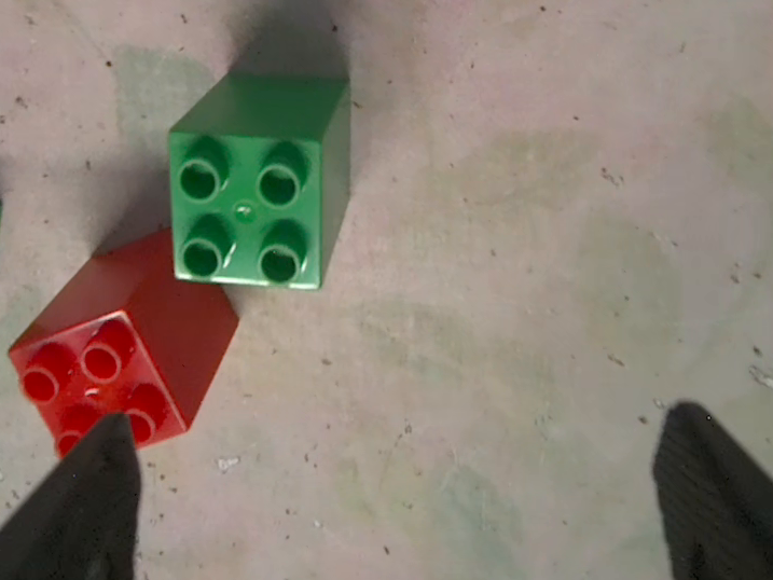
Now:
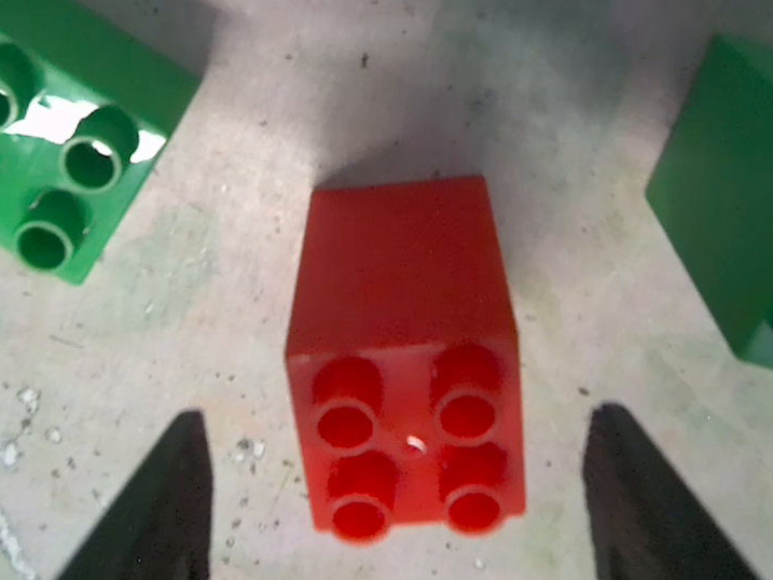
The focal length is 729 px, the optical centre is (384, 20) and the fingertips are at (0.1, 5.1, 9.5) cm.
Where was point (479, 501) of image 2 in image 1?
[136, 421]
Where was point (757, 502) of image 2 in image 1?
[501, 427]
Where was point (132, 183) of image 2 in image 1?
out of view
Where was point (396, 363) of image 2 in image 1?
[71, 341]
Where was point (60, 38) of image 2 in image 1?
out of view
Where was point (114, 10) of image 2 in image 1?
out of view
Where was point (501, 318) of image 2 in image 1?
[148, 303]
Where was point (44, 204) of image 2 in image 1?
out of view
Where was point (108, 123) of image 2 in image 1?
out of view
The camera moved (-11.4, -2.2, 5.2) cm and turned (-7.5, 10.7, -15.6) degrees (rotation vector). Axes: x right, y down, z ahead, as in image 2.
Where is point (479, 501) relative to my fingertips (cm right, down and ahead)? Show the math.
Match in image 1: (136, 421)
Lens distortion: small
With the camera's turn undone = (136, 421) rotated by (7.5, -10.7, 15.6) degrees = (-101, 236)
Disparity in x = -101 - 479 = -580 px
Pixels from centre = -101 - 384 = -485 px
Depth = (focal length * move right - pixels from centre * move ahead) / disparity = (729 * (-11.4) - (-485) * 5.2) / (-580) = (-8310.6 - (-2522)) / (-580) = -5788.6 / (-580) = 10.0 cm
Right of the camera ≈ 1.3 cm
Down from the camera ≈ 6.1 cm
Offset = (right, down, depth) - fingertips = (1.3, 6.1, 10.0) - (0.1, 5.1, 9.5) = (1.2, 1.0, 0.5) cm
Between the fingers? maybe
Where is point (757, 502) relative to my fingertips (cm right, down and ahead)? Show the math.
Match in image 1: (501, 427)
Lens distortion: small
With the camera's turn undone = (501, 427) rotated by (7.5, -10.7, 15.6) degrees = (268, 308)
Disparity in x = 268 - 757 = -489 px
Pixels from centre = 268 - 384 = -116 px
Depth = (focal length * move right - pixels from centre * move ahead) / disparity = (729 * (-11.4) - (-116) * 5.2) / (-489) = (-8310.6 - (-603.2)) / (-489) = -7707.4 / (-489) = 15.8 cm
Right of the camera ≈ 8.1 cm
Down from the camera ≈ 9.8 cm
Offset = (right, down, depth) - fingertips = (8.1, 9.8, 15.8) - (0.1, 5.1, 9.5) = (8.0, 4.7, 6.3) cm
Between the fingers? no
